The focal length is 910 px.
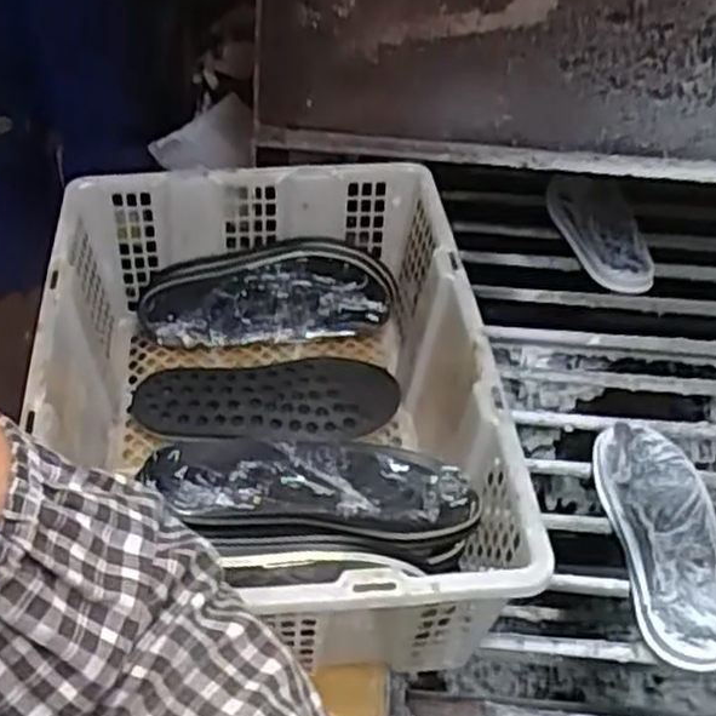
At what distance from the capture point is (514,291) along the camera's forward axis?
43.93 inches

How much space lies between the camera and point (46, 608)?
30.2 centimetres

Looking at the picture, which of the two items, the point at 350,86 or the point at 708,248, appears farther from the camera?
the point at 708,248

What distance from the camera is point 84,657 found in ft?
1.021

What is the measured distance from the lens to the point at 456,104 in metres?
0.906

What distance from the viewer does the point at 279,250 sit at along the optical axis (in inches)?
35.23

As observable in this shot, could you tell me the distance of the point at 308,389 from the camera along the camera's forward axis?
0.851m

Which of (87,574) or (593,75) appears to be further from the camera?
(593,75)

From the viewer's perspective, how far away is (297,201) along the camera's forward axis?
0.890 metres

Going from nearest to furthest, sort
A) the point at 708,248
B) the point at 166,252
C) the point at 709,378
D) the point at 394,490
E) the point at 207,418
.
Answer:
1. the point at 394,490
2. the point at 207,418
3. the point at 166,252
4. the point at 709,378
5. the point at 708,248

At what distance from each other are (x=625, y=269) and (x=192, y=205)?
0.527m

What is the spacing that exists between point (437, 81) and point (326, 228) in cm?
17.3

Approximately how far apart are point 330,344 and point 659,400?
385 millimetres

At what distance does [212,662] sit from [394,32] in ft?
2.227

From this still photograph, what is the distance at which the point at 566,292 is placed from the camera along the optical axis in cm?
111.3

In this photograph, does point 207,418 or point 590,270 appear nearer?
point 207,418

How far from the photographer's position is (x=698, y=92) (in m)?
0.885

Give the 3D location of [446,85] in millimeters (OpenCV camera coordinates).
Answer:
(82, -259, 891)

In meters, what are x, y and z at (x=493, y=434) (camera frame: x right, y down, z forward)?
(0.097, 0.055, 0.665)

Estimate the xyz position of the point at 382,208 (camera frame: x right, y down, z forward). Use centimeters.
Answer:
(2.2, -14.6, 90.8)

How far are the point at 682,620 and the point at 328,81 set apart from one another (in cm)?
57.9

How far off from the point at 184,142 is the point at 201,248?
0.213 m

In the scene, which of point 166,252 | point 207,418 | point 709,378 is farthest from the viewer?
point 709,378
